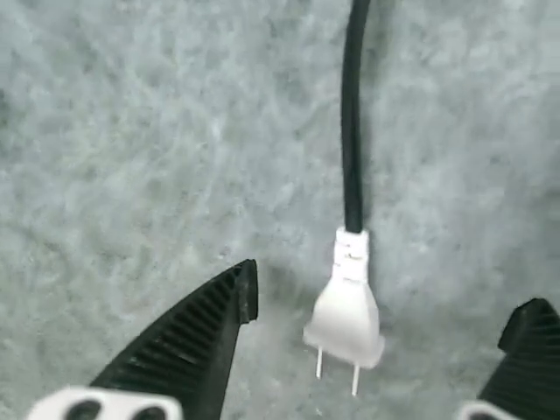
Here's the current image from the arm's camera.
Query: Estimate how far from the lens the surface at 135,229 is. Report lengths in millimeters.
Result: The surface at 135,229 sits about 131 millimeters away.
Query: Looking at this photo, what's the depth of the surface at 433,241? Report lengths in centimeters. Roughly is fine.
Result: Somewhere near 11 centimeters.
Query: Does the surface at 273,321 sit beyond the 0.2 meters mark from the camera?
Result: Nope.
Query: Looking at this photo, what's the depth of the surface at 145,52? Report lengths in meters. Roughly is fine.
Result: 0.10 meters from the camera.
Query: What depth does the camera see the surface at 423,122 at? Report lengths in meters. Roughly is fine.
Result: I'd estimate 0.10 meters.
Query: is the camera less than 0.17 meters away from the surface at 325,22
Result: Yep.
